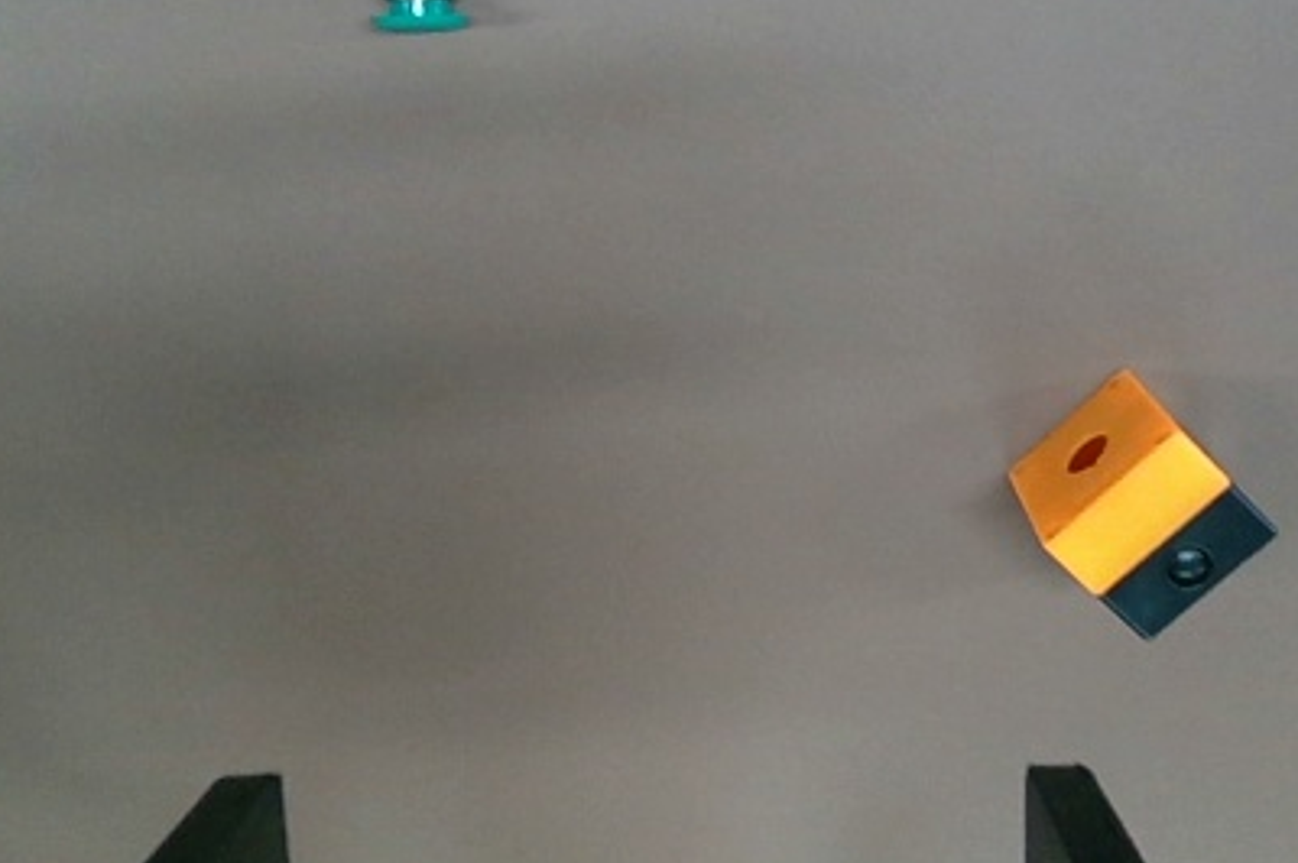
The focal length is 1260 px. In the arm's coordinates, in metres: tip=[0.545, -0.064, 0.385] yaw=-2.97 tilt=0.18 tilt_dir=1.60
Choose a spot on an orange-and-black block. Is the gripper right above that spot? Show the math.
Orange-and-black block: pixel (1134, 507)
Spot straight below the gripper: (729, 204)
Offset right in the picture ≈ 0.162 m
Offset up in the picture ≈ -0.109 m
Picture right, in the arm's axes = (cos(yaw), sin(yaw)) = (cos(-2.97), sin(-2.97)) = (-0.985, -0.171)
Picture up, in the arm's axes = (-sin(yaw), cos(yaw)) = (0.171, -0.985)
Move = offset right × picture right + offset up × picture up = 0.162 × (-0.985, -0.171) + (-0.109) × (0.171, -0.985) = (-0.178, 0.080) m
Target = tip + move = (0.545, -0.064) + (-0.178, 0.080) = (0.367, 0.016) m
Length of the move = √((-0.178)² + 0.080²) = 0.195 m
Lined up (within 0.02 m)? 0.195 ≥ 0.02, so no
